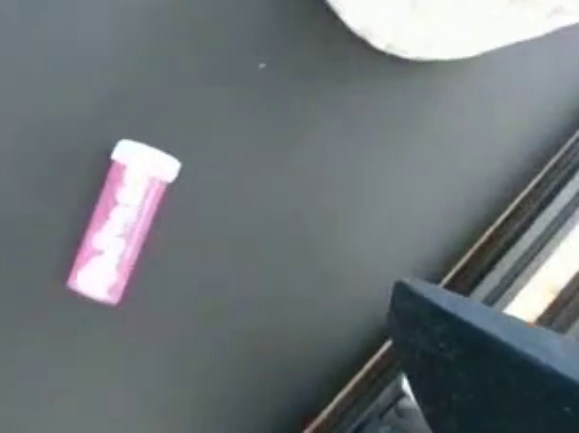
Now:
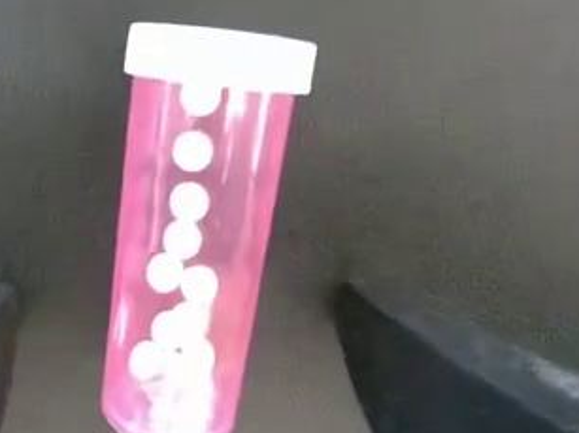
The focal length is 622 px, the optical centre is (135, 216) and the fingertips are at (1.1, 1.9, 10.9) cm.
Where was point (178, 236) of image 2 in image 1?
[111, 226]
